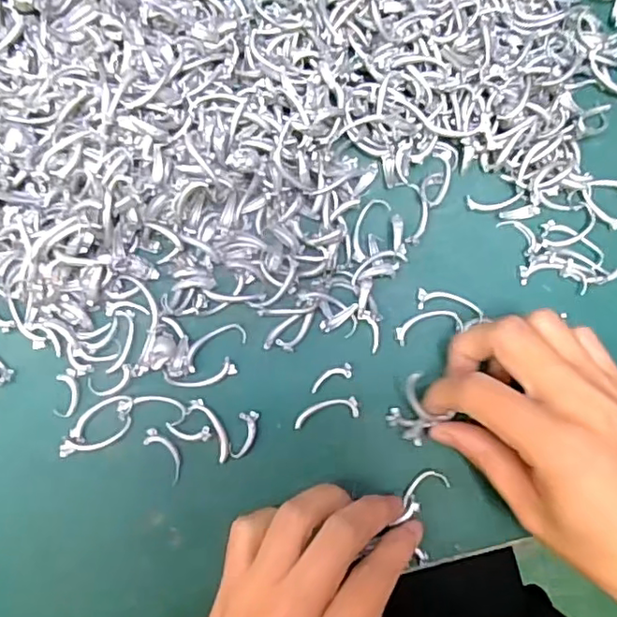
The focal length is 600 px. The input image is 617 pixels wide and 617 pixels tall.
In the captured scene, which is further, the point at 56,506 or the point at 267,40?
the point at 267,40

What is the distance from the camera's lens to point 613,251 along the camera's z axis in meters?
0.293

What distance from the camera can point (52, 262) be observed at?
0.261 metres

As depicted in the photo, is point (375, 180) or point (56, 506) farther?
point (375, 180)

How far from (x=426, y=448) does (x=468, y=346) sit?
5.1cm

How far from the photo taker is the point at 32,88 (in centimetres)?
27.6

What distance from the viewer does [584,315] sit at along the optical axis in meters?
0.290

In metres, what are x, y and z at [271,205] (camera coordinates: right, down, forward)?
(-0.017, -0.048, 0.281)

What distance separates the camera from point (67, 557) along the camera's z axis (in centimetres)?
26.1

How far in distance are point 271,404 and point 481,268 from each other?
12.0 centimetres

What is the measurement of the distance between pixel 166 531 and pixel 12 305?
0.401 ft

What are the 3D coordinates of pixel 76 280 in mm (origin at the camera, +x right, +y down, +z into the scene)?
(-103, -12, 264)

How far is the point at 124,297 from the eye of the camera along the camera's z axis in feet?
0.904

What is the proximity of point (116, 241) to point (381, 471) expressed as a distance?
0.512 feet

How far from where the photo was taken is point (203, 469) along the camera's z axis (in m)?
0.268

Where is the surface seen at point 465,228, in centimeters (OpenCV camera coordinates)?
(7.6, -3.9, 29.1)

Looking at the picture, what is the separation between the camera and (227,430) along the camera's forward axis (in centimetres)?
27.1

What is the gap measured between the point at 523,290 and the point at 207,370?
155 mm

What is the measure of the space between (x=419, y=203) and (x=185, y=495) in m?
0.174

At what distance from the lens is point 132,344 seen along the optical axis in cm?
27.3
